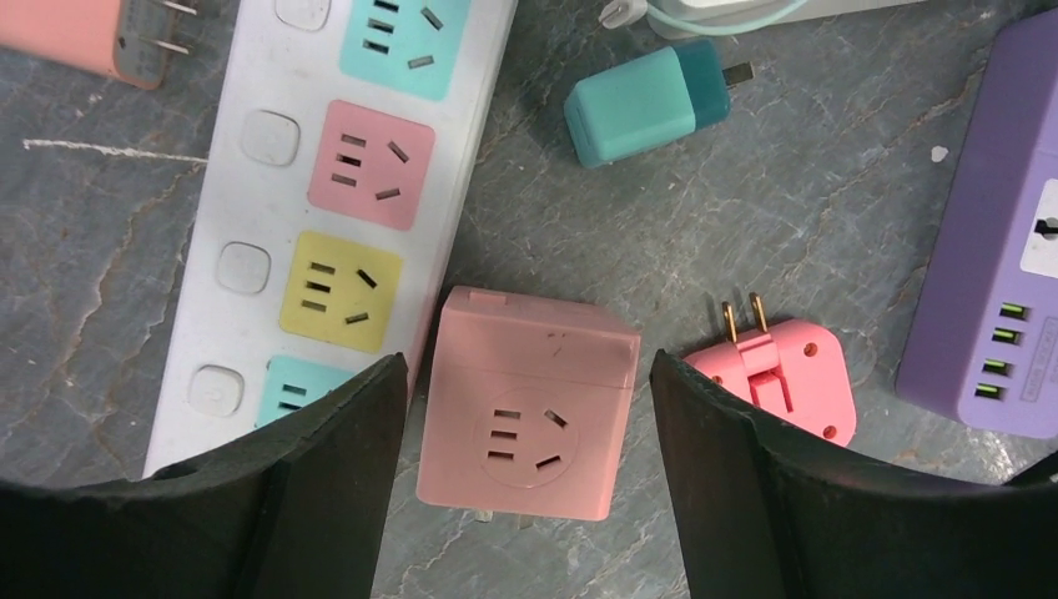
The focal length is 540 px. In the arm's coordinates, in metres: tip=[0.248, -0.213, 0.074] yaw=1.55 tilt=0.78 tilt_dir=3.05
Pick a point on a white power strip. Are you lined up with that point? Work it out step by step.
White power strip: pixel (337, 187)
Where the gripper would land, going straight down: (529, 365)
Gap right in the image ~ -0.059 m
Gap up in the image ~ 0.052 m
Image right, in the arm's axes = (cos(yaw), sin(yaw)) = (cos(1.55), sin(1.55)) = (0.021, 1.000)
Image up, in the arm's axes = (-sin(yaw), cos(yaw)) = (-1.000, 0.021)
Move = gap right * image right + gap up * image up = -0.059 * (0.021, 1.000) + 0.052 * (-1.000, 0.021) = (-0.053, -0.058) m
New position = tip + move = (0.248, -0.213) + (-0.053, -0.058) = (0.195, -0.271) m
Length of the move = sqrt((-0.053)**2 + (-0.058)**2) = 0.079 m
Lined up (within 0.02 m)? 0.079 >= 0.02, so no
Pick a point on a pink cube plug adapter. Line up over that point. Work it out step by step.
Pink cube plug adapter: pixel (527, 399)
Where the gripper would land, going straight down: (529, 365)
Gap right in the image ~ -0.001 m
Gap up in the image ~ -0.011 m
Image right, in the arm's axes = (cos(yaw), sin(yaw)) = (cos(1.55), sin(1.55)) = (0.021, 1.000)
Image up, in the arm's axes = (-sin(yaw), cos(yaw)) = (-1.000, 0.021)
Move = gap right * image right + gap up * image up = -0.001 * (0.021, 1.000) + (-0.011) * (-1.000, 0.021) = (0.011, -0.001) m
New position = tip + move = (0.248, -0.213) + (0.011, -0.001) = (0.259, -0.214) m
Length of the move = sqrt(0.011**2 + (-0.001)**2) = 0.011 m
Lined up before the move (within 0.02 m)? 0.011 < 0.02, so yes
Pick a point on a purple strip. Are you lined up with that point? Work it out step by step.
Purple strip: pixel (986, 287)
Where the gripper would land, going straight down: (529, 365)
Gap right in the image ~ 0.172 m
Gap up in the image ~ 0.018 m
Image right, in the arm's axes = (cos(yaw), sin(yaw)) = (cos(1.55), sin(1.55)) = (0.021, 1.000)
Image up, in the arm's axes = (-sin(yaw), cos(yaw)) = (-1.000, 0.021)
Move = gap right * image right + gap up * image up = 0.172 * (0.021, 1.000) + 0.018 * (-1.000, 0.021) = (-0.014, 0.172) m
New position = tip + move = (0.248, -0.213) + (-0.014, 0.172) = (0.234, -0.041) m
Length of the move = sqrt((-0.014)**2 + 0.172**2) = 0.173 m
Lined up (within 0.02 m)? 0.173 >= 0.02, so no
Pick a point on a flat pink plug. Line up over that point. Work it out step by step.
Flat pink plug: pixel (779, 376)
Where the gripper would land, going straight down: (529, 365)
Gap right in the image ~ 0.100 m
Gap up in the image ~ -0.018 m
Image right, in the arm's axes = (cos(yaw), sin(yaw)) = (cos(1.55), sin(1.55)) = (0.021, 1.000)
Image up, in the arm's axes = (-sin(yaw), cos(yaw)) = (-1.000, 0.021)
Move = gap right * image right + gap up * image up = 0.100 * (0.021, 1.000) + (-0.018) * (-1.000, 0.021) = (0.020, 0.100) m
New position = tip + move = (0.248, -0.213) + (0.020, 0.100) = (0.268, -0.113) m
Length of the move = sqrt(0.020**2 + 0.100**2) = 0.102 m
Lined up before the move (within 0.02 m)? 0.102 >= 0.02, so no
